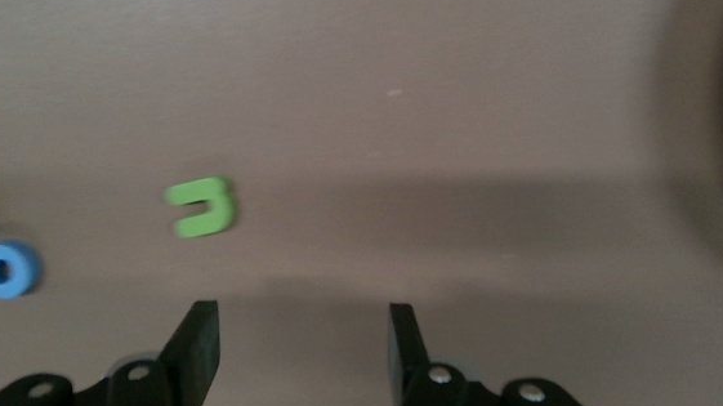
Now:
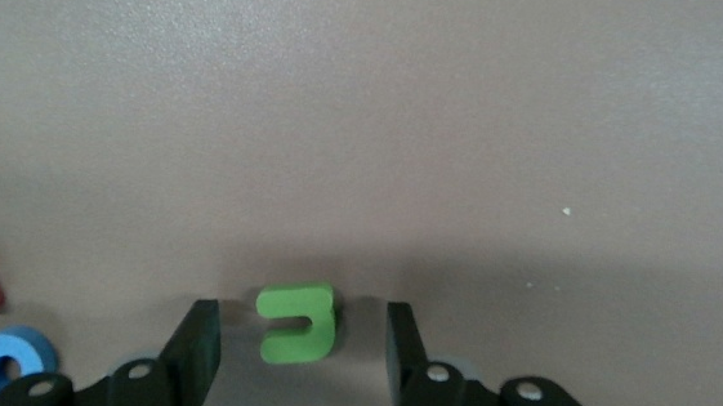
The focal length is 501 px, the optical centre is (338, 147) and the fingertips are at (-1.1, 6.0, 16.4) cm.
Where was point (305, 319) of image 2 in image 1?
[206, 202]
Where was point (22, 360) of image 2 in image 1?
[13, 262]
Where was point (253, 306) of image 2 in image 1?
[165, 199]
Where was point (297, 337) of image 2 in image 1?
[201, 215]
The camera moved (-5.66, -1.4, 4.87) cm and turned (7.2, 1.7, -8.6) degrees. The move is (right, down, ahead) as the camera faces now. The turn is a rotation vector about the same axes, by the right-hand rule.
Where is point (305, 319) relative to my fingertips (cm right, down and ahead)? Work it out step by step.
Same point in image 1: (206, 202)
Lens distortion: small
Without the rotation = (206, 202) rotated by (-7.2, -1.7, 8.6) degrees = (175, 245)
Parallax in x = 175 - 305 = -130 px
Pixels from centre = 175 - 338 = -163 px
Depth = (focal length · move right - pixels from centre · move ahead) / parallax = (501 · (-5.66) - (-163) · 4.87) / (-130) = (-2835.66 - (-793.81)) / (-130) = -2041.85 / (-130) = 15.7 cm
Right of the camera = (x - centre x) · depth / focal length = (305 - 338) · 15.7 / 501 = -1.0 cm
Down from the camera = (y - centre y) · depth / focal length = (319 - 147) · 15.7 / 501 = 5.4 cm
From the fingertips = (right, down, depth) - fingertips = (-1.0, 5.4, 15.7) - (-1.1, 6.0, 16.4) = (0.1, -0.6, -0.7) cm
Between the fingers? yes
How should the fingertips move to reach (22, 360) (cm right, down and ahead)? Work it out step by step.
Same point in image 1: (13, 262)
Lens distortion: small
Without the rotation = (13, 262) rotated by (-7.2, -1.7, 8.6) degrees = (-39, 279)
Parallax in y = 279 - 360 = -81 px
Pixels from centre = 279 - 147 = 132 px
Depth = (focal length · move down - pixels from centre · move ahead) / parallax = (501 · (-1.4) - 132 · 4.87) / (-81) = (-701.4 - 642.84) / (-81) = -1344.24 / (-81) = 16.6 cm
Right of the camera ≈ -10.7 cm
Down from the camera ≈ 7.1 cm
From the fingertips = (right, down, depth) - fingertips = (-10.7, 7.1, 16.6) - (-1.1, 6.0, 16.4) = (-9.6, 1.1, 0.2) cm
Between the fingers? no
